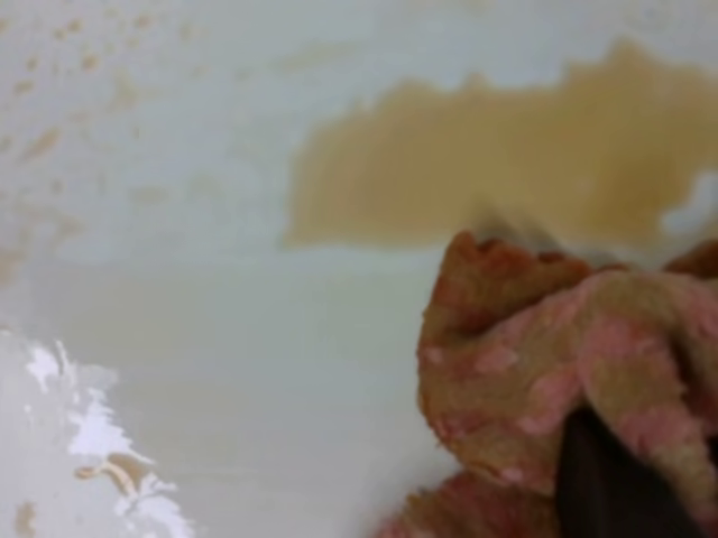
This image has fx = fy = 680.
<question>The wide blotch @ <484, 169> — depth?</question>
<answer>13.3 centimeters</answer>
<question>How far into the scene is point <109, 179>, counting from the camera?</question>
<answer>14.6 centimeters</answer>
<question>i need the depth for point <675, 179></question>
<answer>12.7 centimeters</answer>
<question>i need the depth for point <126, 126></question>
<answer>14.4 centimeters</answer>
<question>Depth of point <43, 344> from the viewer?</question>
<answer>15.4 centimeters</answer>
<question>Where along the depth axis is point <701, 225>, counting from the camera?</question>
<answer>12.4 centimeters</answer>
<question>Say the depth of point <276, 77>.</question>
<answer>13.6 centimeters</answer>
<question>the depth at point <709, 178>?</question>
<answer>12.5 centimeters</answer>
